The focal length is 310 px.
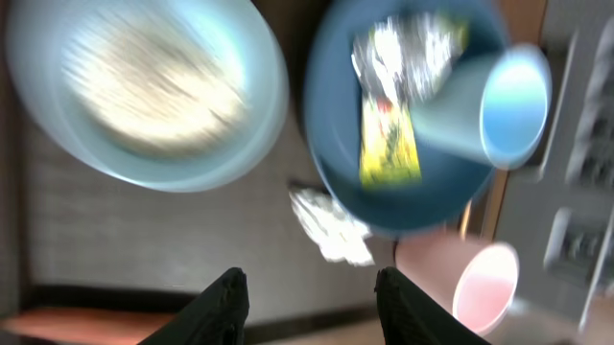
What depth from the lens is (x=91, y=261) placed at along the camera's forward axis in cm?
20.2

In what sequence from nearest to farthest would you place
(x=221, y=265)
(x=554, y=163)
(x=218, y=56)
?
(x=218, y=56) < (x=221, y=265) < (x=554, y=163)

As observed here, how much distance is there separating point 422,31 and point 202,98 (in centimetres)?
18.4

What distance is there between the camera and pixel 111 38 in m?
0.178

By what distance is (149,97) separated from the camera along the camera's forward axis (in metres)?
0.187

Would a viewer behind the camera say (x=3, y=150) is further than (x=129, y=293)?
No

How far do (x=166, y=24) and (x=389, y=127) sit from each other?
18.1 centimetres

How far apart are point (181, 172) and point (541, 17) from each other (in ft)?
1.359

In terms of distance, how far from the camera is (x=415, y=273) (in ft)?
0.925

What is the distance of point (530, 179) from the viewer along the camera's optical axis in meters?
0.349

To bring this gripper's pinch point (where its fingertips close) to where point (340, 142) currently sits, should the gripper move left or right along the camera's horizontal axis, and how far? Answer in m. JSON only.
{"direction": "right", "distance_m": 0.027}

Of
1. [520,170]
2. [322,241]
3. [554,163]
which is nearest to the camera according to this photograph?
[322,241]

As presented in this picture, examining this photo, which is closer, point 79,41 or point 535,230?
point 79,41

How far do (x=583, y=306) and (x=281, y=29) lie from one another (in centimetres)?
38.0

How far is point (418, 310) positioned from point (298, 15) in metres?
0.224

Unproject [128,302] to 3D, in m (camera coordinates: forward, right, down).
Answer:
(0.215, -0.126, 0.090)

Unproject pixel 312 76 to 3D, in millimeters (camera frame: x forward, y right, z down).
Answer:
(240, 3, -75)

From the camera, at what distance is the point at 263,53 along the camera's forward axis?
0.626ft

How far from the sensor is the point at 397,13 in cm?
25.5

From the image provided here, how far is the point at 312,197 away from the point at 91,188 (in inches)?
6.09

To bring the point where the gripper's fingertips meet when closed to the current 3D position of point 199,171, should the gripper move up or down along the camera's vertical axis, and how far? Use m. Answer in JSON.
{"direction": "up", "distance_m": 0.035}

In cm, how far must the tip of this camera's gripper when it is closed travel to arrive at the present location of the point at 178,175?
11.7

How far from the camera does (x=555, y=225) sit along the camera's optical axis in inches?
12.84

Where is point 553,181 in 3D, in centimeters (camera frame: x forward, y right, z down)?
(32.9, 26.0, 0.9)

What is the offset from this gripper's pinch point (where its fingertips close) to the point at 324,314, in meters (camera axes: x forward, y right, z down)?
(0.195, 0.016, 0.099)

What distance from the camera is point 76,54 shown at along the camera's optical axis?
0.171m

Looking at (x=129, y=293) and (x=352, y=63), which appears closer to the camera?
(x=129, y=293)
